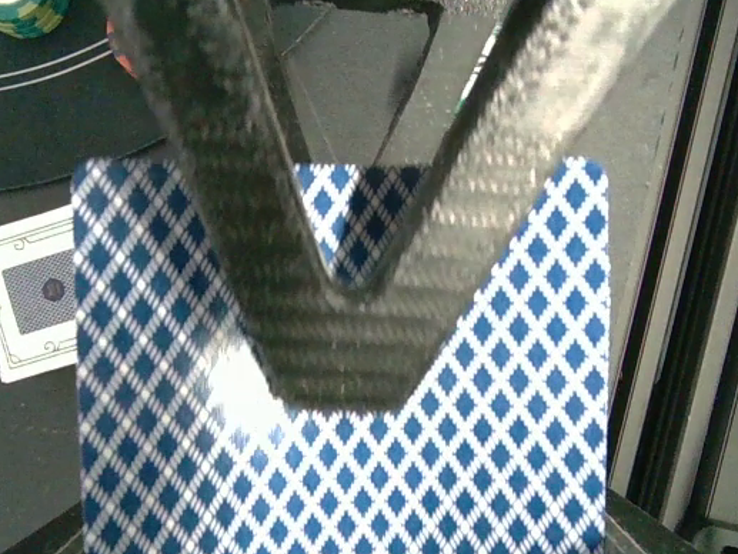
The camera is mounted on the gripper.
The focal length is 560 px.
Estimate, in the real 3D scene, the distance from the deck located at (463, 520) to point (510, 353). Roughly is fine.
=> 20 millimeters
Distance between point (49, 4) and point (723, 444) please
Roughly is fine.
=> 349 millimeters
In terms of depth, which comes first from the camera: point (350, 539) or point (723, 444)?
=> point (350, 539)
